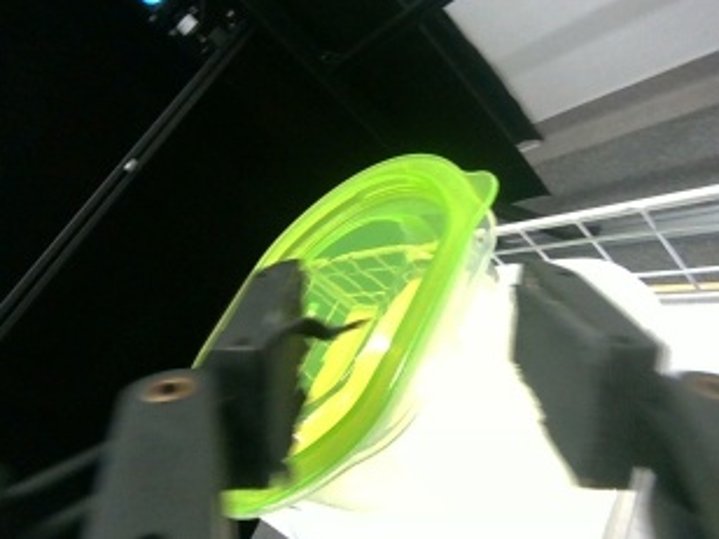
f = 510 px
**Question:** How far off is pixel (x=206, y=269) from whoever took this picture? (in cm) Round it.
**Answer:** 118

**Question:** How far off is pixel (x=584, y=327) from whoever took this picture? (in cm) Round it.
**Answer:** 7

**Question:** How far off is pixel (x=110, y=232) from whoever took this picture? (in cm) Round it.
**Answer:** 105

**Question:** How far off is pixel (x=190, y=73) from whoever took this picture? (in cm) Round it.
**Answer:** 120

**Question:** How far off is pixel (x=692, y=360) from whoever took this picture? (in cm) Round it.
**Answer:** 18

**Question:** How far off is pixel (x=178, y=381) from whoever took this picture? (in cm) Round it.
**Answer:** 7

